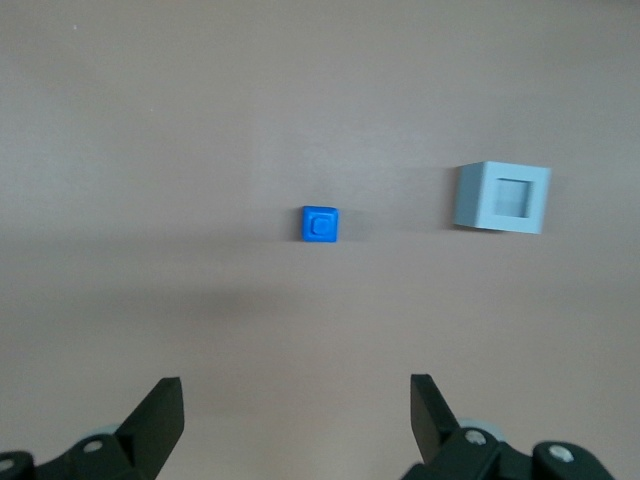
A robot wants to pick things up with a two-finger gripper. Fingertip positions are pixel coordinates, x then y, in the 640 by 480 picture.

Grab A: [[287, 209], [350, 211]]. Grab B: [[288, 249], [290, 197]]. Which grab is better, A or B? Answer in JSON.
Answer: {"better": "A", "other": "misses"}

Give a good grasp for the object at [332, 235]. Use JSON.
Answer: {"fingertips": [[295, 222], [342, 224]]}

